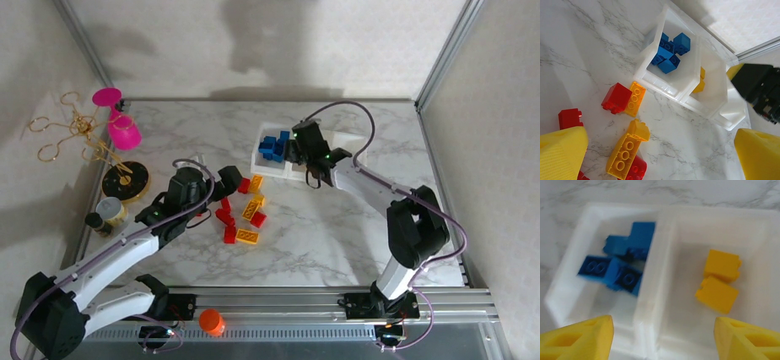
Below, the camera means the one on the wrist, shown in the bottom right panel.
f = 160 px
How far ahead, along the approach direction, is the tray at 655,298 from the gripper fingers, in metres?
0.062m
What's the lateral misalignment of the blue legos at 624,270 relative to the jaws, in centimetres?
left 5.4cm
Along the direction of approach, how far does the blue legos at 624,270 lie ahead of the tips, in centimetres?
12.5cm
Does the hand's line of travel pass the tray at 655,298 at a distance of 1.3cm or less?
no
